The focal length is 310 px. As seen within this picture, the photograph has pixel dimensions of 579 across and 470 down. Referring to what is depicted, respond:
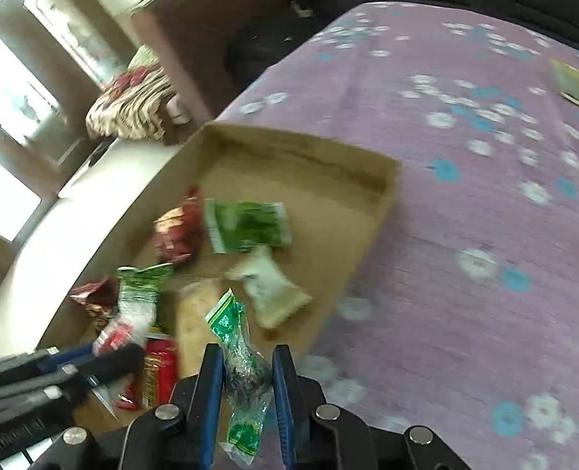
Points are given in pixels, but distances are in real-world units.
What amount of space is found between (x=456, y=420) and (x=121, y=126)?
222.8cm

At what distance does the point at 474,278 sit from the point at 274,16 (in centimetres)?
149.5

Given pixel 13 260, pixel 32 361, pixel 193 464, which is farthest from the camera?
pixel 13 260

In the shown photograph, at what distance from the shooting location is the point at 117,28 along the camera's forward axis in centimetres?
217.3

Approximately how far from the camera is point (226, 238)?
0.210 m

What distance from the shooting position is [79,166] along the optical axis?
2.348 m

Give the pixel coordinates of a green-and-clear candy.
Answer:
(242, 375)

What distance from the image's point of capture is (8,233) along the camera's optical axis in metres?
1.904

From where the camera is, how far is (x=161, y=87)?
149.3cm

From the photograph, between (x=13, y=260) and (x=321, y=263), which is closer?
(x=321, y=263)

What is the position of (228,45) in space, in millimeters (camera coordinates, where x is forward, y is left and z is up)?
(1164, 236, 850)

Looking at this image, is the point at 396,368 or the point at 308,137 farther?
the point at 308,137

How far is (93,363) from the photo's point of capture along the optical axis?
0.426ft

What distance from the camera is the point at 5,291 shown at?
177.6 cm

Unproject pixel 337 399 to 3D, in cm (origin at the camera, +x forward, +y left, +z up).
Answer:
(16.2, -3.1, -9.5)

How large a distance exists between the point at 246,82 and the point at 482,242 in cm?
130.8

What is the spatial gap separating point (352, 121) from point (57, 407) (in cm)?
31.7

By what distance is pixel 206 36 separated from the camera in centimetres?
106.9
